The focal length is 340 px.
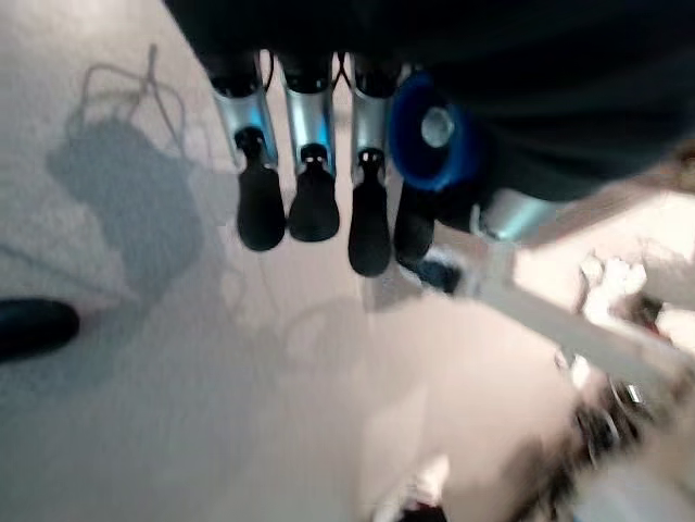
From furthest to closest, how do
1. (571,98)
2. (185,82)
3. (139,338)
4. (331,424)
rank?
(331,424), (139,338), (185,82), (571,98)

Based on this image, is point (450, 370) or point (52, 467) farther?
point (450, 370)

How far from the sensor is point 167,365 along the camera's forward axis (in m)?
0.49

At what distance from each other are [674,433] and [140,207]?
0.58m

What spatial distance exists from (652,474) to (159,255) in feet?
1.76

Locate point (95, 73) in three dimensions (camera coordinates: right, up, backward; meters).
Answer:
(-0.259, 0.204, -0.341)

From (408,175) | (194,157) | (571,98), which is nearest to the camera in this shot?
(571,98)

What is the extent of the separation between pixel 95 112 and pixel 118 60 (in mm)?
58

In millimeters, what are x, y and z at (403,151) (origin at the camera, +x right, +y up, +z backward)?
(15, 38, -104)

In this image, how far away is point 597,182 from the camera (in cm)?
6.7

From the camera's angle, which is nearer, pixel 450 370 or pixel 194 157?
pixel 194 157

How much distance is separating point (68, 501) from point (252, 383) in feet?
0.97

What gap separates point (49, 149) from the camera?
342mm

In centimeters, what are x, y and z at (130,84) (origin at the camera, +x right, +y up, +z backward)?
(-23.4, 20.3, -35.9)

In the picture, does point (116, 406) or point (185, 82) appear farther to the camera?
point (116, 406)

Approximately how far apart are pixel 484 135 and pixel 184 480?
0.71m

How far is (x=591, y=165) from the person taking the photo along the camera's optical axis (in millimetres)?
63

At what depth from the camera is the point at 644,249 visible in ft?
4.81

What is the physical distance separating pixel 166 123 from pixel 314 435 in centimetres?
62.7

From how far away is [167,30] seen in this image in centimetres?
36.1

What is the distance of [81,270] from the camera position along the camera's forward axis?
0.40m

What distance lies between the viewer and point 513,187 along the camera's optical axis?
0.08 metres

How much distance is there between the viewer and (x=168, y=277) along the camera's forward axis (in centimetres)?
45.0
